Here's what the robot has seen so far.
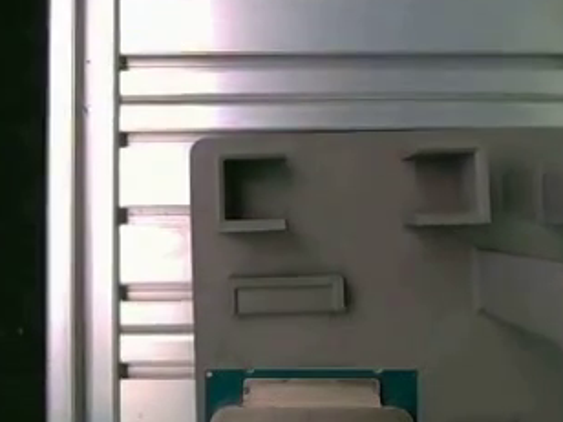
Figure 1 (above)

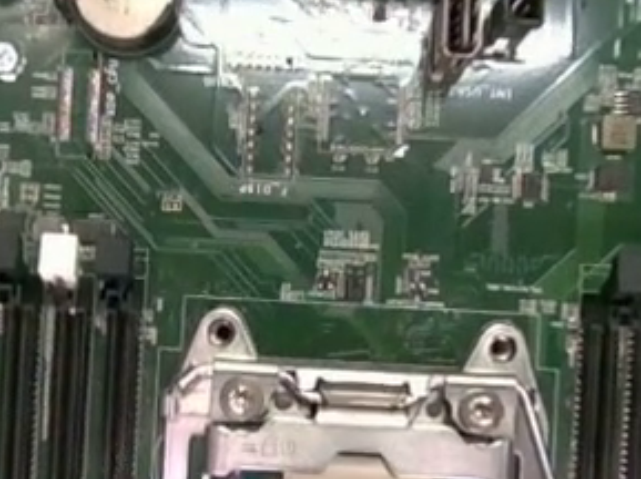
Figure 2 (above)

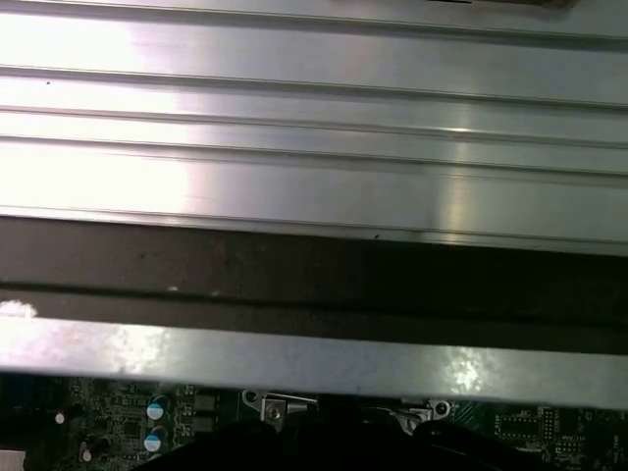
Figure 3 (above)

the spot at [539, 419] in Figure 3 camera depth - 195 millimeters
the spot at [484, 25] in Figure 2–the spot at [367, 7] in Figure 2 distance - 24 millimeters
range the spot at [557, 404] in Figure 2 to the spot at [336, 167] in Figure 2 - 65 millimeters
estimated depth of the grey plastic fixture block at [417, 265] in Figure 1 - 370 millimeters
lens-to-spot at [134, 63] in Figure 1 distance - 377 millimeters
